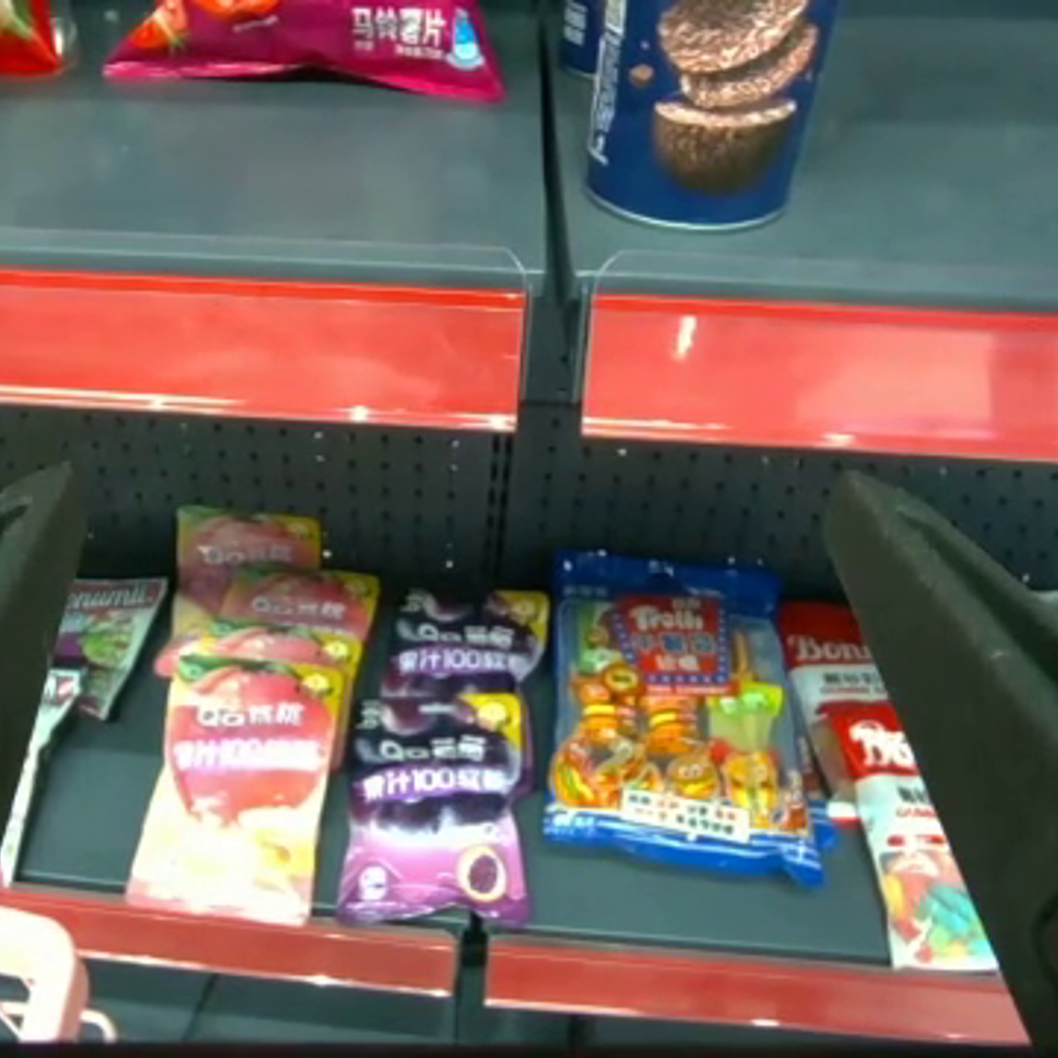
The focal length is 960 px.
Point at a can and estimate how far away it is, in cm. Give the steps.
Pixel: (706, 74)
Edges: (592, 114), (806, 114)
Size in pixels = 806 − 592 = 214 px
True size ≈ 6.3 cm
Depth = focal length × true size / size in pixels = 960 × 6.3 / 214 = 28.3 cm
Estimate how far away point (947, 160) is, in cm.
32.4
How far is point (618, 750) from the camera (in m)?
0.606
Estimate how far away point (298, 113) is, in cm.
38.1
